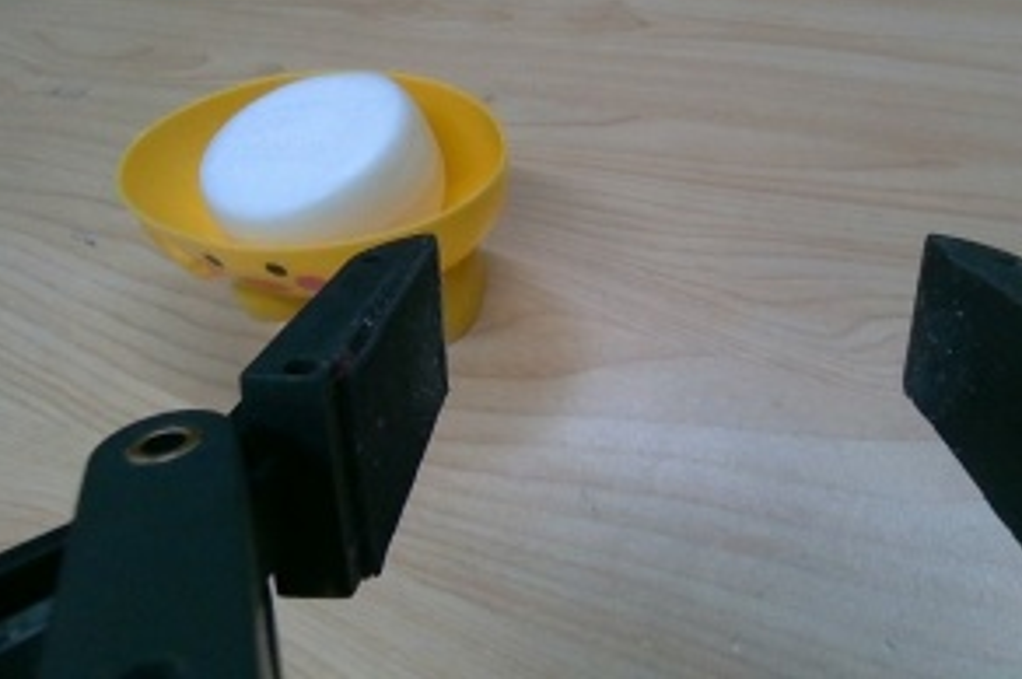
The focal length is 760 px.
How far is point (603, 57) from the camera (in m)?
0.326
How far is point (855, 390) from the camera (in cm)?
20.6
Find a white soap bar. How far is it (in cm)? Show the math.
Pixel: (320, 169)
Edges: (205, 189), (429, 133)
Span in the image = sqrt((429 - 205)**2 + (189 - 133)**2) = 231 px
Real span ~ 6.2 cm
Distance from the camera = focal length * real span / span in the image = 760 * 6.2 / 231 = 20.4 cm
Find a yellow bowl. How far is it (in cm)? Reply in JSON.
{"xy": [278, 274], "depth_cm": 20.4}
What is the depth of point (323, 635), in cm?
18.5
